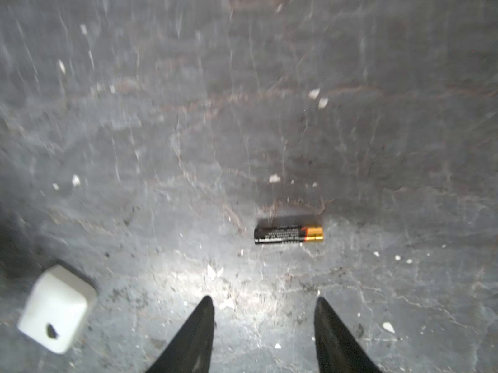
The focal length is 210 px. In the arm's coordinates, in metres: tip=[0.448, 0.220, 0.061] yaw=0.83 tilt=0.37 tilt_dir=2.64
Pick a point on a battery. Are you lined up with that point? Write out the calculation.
Battery: pixel (288, 235)
Where the gripper would land: (269, 257)
Gap right in the image ≈ 0.013 m
Gap up in the image ≈ 0.015 m
Image right, in the arm's axes = (cos(yaw), sin(yaw)) = (cos(0.83), sin(0.83)) = (0.675, 0.738)
Image up, in the arm's axes = (-sin(yaw), cos(yaw)) = (-0.738, 0.675)
Move = gap right * image right + gap up * image up = 0.013 * (0.675, 0.738) + 0.015 * (-0.738, 0.675) = (-0.002, 0.020) m
New position = tip + move = (0.448, 0.220) + (-0.002, 0.020) = (0.446, 0.240) m
Length of the move = sqrt((-0.002)^2 + 0.020^2) = 0.02010 m
Lined up (within 0.02 m)? 0.02010 >= 0.02, so no
